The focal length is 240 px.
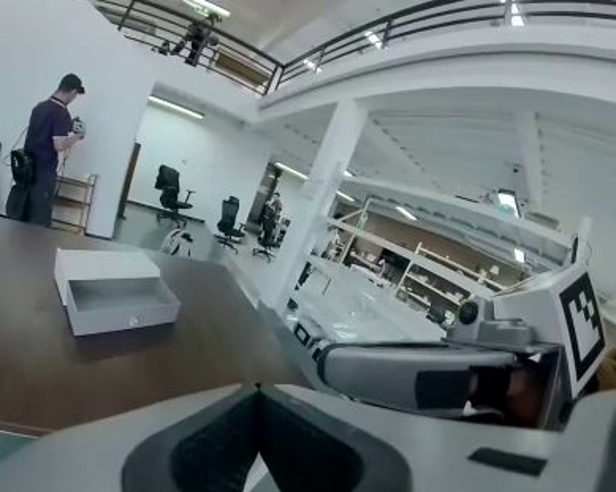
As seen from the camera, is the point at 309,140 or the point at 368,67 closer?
the point at 368,67

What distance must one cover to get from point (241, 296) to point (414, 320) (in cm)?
184.4

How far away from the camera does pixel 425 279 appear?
22.807 ft

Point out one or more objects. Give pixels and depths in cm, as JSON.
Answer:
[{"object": "box", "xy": [116, 301], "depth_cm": 44.9}]

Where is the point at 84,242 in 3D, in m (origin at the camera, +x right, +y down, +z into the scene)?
(-0.803, -0.031, 0.634)

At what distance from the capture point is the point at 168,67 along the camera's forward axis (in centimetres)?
306.0

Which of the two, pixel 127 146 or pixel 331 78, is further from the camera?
pixel 331 78

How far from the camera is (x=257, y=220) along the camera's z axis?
20.512ft

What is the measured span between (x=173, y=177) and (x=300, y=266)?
350.7 cm

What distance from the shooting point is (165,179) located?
408.6cm

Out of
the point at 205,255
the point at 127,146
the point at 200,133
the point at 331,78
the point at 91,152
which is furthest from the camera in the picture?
the point at 200,133

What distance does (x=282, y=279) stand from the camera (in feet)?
8.611

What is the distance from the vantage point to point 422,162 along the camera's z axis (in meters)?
3.865

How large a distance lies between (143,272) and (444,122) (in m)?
3.051

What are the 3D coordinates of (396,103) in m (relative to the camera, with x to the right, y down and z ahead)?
(0.867, -1.323, 2.109)

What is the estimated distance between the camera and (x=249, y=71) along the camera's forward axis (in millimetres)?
4059

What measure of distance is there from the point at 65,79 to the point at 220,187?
4.345 meters

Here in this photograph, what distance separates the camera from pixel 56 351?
9.59 inches
